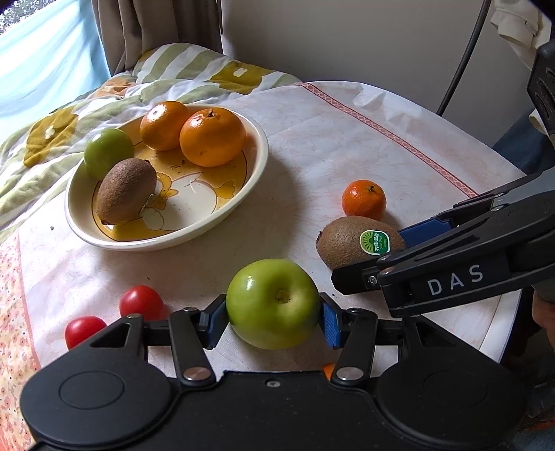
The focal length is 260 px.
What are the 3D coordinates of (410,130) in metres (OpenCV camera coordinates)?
(0.187, -0.150, 0.293)

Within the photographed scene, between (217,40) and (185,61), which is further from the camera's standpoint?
(217,40)

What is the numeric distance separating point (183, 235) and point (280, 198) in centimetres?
9.9

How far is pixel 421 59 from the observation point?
527 mm

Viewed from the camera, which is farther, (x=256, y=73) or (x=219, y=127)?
(x=256, y=73)

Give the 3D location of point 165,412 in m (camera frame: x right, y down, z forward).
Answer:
(-0.024, 0.039, 0.046)

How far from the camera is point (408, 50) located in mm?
540

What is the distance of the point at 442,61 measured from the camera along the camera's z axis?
480mm

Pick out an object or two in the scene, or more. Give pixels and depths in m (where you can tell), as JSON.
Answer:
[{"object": "small green apple", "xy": [108, 153], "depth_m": 0.198}, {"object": "dark cable", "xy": [461, 62]}, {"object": "kiwi", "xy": [126, 191], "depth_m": 0.173}, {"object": "cream bowl", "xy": [257, 167], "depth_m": 0.198}, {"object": "flowered quilt", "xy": [52, 132]}]

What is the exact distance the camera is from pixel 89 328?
0.13 m

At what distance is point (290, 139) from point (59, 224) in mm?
274

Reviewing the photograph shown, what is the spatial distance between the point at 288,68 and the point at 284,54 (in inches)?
2.79

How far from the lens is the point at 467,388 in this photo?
0.04 metres

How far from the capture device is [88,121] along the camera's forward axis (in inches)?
22.03

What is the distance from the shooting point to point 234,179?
0.23 metres

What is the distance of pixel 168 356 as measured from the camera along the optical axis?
0.485 ft

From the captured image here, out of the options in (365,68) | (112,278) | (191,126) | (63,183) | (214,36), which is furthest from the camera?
(214,36)

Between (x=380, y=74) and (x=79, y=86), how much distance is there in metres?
1.39
